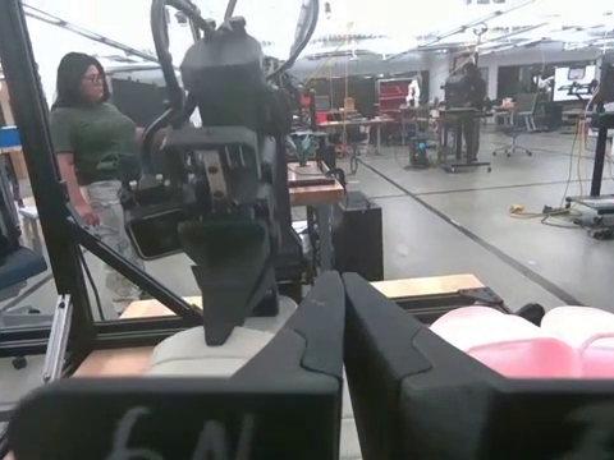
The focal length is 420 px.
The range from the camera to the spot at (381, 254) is 2.63 m.
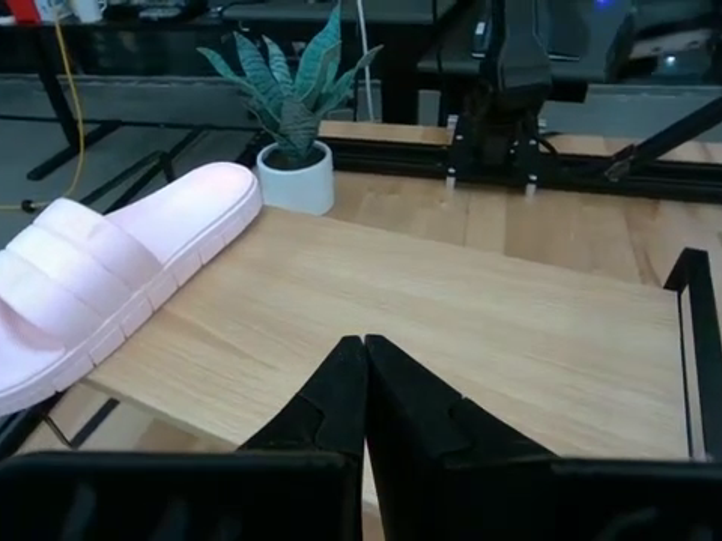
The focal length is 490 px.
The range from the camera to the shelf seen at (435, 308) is 0.32 m.
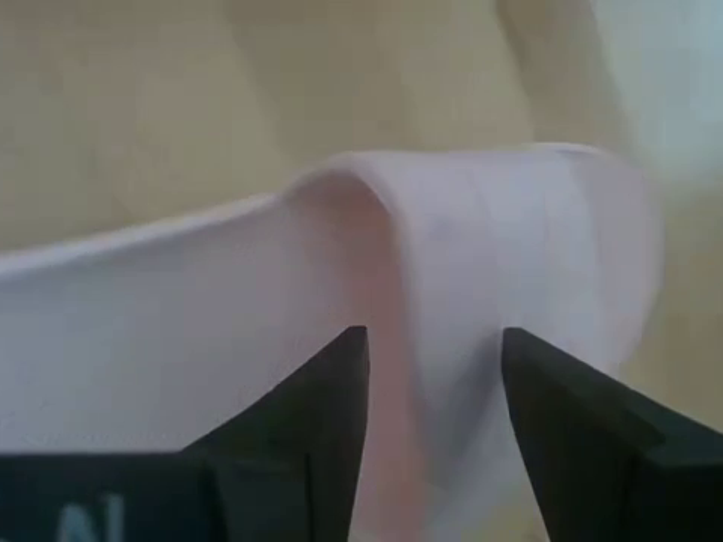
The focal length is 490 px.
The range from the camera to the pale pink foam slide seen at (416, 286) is 0.12 m.
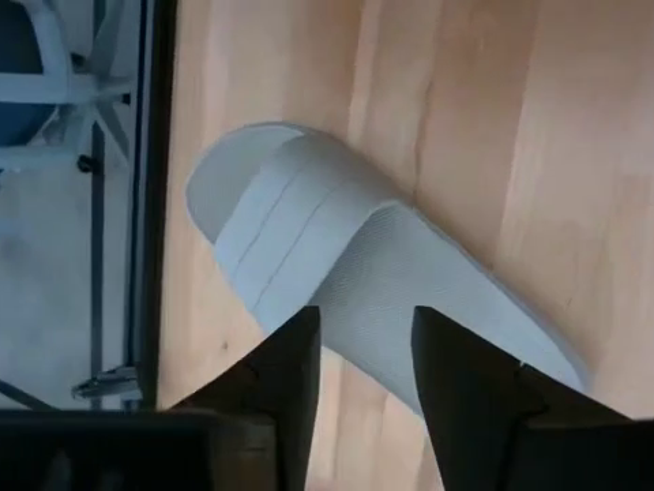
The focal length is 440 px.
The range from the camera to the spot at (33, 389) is 2.02 m.
